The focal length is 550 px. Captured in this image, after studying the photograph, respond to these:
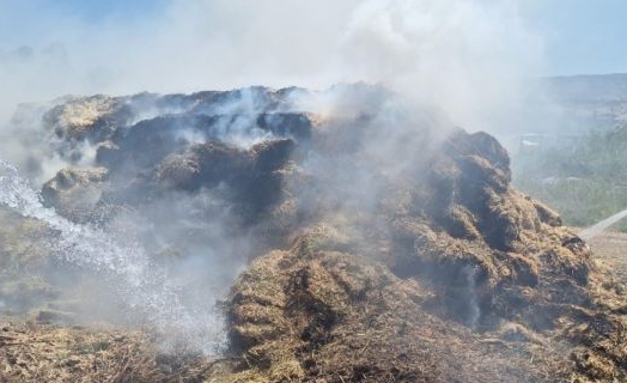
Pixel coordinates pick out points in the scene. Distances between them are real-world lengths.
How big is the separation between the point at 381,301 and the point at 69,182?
743 cm

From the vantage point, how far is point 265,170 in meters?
9.09

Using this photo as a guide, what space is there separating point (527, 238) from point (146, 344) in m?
5.25

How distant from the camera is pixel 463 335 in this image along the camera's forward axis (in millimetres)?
5742

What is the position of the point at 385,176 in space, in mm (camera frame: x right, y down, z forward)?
(1068, -219, 8155)

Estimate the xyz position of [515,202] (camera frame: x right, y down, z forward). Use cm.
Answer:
(304, 17, 832)

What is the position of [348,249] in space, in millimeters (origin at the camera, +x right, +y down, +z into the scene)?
(445, 732, 6950)

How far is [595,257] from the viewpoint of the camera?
359 inches

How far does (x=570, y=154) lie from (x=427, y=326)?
23179 mm

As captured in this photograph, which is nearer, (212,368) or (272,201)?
(212,368)

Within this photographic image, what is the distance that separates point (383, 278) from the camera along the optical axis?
6.43 m

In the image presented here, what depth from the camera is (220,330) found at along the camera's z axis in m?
6.20

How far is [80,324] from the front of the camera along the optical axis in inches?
277

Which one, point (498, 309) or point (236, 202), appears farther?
point (236, 202)

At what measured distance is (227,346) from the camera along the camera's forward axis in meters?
5.81

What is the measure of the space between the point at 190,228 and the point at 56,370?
346 cm

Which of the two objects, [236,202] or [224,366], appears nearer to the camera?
[224,366]

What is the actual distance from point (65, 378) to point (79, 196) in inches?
217

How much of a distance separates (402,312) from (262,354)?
1.59 metres

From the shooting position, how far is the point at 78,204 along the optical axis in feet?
33.3

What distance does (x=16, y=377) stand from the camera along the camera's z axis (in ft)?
17.9

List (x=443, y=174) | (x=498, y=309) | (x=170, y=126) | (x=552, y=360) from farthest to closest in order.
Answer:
(x=170, y=126) → (x=443, y=174) → (x=498, y=309) → (x=552, y=360)

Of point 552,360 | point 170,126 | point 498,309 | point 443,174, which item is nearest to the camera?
point 552,360
